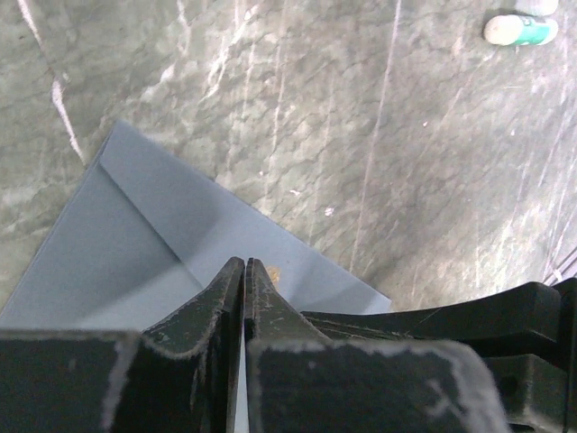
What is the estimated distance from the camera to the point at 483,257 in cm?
37.0

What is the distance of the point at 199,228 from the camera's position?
17.4 cm

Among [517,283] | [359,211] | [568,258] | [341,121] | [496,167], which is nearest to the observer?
[341,121]

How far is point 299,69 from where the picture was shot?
190 mm

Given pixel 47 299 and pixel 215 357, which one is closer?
pixel 215 357

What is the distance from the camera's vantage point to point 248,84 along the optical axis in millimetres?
174

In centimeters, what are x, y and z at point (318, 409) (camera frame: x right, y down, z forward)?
(0.2, 1.5, 3.0)

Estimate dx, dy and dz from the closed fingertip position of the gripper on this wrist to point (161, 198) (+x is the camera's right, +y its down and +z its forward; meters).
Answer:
(-0.036, -0.026, 0.011)

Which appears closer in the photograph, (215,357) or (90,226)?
(215,357)

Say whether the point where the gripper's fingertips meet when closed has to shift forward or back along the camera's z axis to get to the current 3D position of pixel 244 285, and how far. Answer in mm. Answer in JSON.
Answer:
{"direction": "back", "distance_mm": 33}

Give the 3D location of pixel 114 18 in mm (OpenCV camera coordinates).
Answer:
(-62, -70, 134)

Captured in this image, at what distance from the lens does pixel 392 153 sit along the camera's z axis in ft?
0.82

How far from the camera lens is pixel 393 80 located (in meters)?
0.24

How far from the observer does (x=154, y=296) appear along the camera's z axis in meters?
0.17

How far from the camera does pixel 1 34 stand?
115 millimetres

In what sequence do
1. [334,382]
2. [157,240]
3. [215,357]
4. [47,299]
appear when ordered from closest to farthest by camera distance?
[334,382] < [215,357] < [47,299] < [157,240]

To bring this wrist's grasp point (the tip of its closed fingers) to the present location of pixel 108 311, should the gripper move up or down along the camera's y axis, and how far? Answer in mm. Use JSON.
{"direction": "down", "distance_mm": 21}

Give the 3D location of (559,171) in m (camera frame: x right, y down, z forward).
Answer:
(0.296, -0.049, 0.445)

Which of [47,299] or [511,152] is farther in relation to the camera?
[511,152]

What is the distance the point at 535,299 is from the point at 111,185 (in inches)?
6.35

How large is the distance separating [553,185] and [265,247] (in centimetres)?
39.0

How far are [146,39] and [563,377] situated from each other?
0.604 ft

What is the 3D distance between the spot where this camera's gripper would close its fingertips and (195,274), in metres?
0.04

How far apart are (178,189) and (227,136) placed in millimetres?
33

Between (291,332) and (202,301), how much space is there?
0.093ft

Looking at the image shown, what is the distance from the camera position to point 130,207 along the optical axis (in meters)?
0.15

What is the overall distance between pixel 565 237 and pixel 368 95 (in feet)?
1.41
